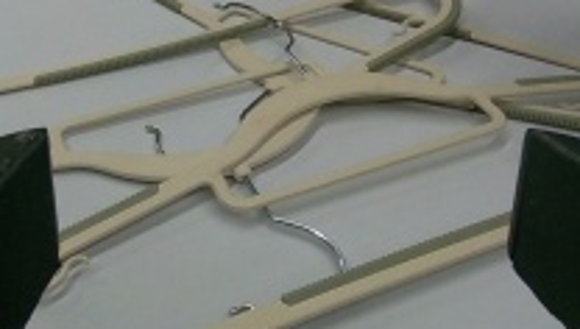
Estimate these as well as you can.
**Question:** How much greater is the camera distance to the spot at pixel (416, 65) than to the spot at pixel (444, 210)? No need to be exact.
**Answer:** 9 centimeters

**Question:** What's the as-the-crow-flies distance from the spot at pixel (444, 210) to the spot at pixel (478, 263)? No need to be exact.
**Answer:** 3 centimeters

**Question:** Work out how far the spot at pixel (107, 241) is from the camera's viewpoint. No need to be exact.
**Answer:** 25 centimeters

**Question:** So how far away from us is the spot at pixel (478, 263) in this picture? No need to be exact.
**Answer:** 26 centimeters

**Question:** Quick check: how far is the spot at pixel (369, 282) from the spot at pixel (416, 65)? No need to be exact.
**Answer:** 17 centimeters

**Question:** Which of the spot at pixel (90, 227) and the spot at pixel (578, 171) is at the greater distance from the camera?
**Answer:** the spot at pixel (90, 227)

**Question:** Give me the range from the camera to the spot at pixel (369, 282). No need to be exact.
**Answer:** 25 centimeters

